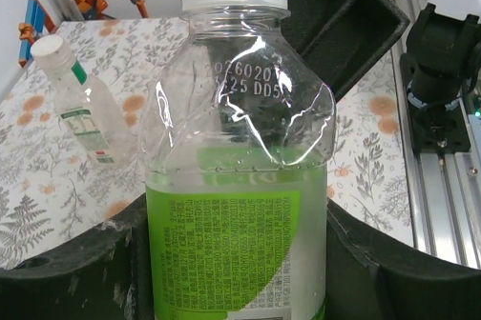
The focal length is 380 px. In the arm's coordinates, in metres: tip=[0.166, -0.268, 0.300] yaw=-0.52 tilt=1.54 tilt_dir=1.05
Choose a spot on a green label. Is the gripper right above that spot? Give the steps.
Green label: pixel (237, 203)
Going straight down, the gripper lands at: (238, 193)
Gap right in the picture ≈ 0.008 m
Gap up in the picture ≈ -0.031 m
Picture right, in the arm's axes = (cos(yaw), sin(yaw)) = (cos(-0.52), sin(-0.52)) = (0.868, -0.497)
Picture up, in the arm's axes = (-sin(yaw), cos(yaw)) = (0.497, 0.868)
Move = gap right · picture right + gap up · picture up = 0.008 · (0.868, -0.497) + (-0.031) · (0.497, 0.868) = (-0.008, -0.031) m
New position = tip + move = (0.166, -0.268) + (-0.008, -0.031) = (0.158, -0.299) m
Distance to move = √((-0.008)² + (-0.031)²) = 0.032 m
Lined up (within 0.02 m)? 0.032 ≥ 0.02, so no
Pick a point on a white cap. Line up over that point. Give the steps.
White cap: pixel (46, 50)
Going straight down, the gripper lands at: (238, 193)
Gap right in the picture ≈ -0.235 m
Gap up in the picture ≈ 0.261 m
Picture right, in the arm's axes = (cos(yaw), sin(yaw)) = (cos(-0.52), sin(-0.52)) = (0.868, -0.497)
Picture up, in the arm's axes = (-sin(yaw), cos(yaw)) = (0.497, 0.868)
Move = gap right · picture right + gap up · picture up = -0.235 · (0.868, -0.497) + 0.261 · (0.497, 0.868) = (-0.074, 0.343) m
New position = tip + move = (0.166, -0.268) + (-0.074, 0.343) = (0.092, 0.075) m
Distance to move = √((-0.074)² + 0.343²) = 0.351 m
Lined up to begin with (within 0.02 m)? 0.351 ≥ 0.02, so no
